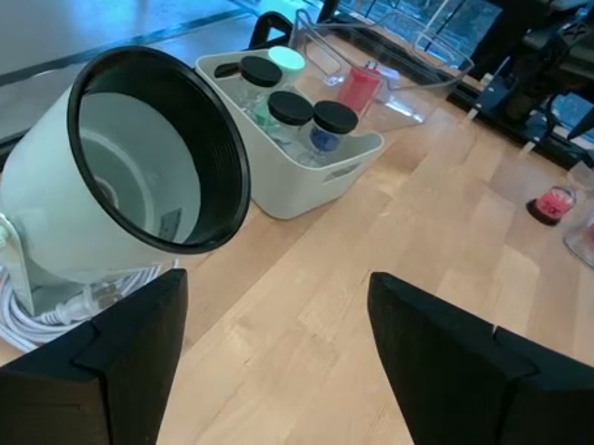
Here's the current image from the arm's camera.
> how far forward must the claw go to be level with the white bin at (295, 186)
Measure in millimetres.
It's 287 millimetres.
> right shift needed to reach the white bin at (295, 186)? Reply YES or NO.
YES
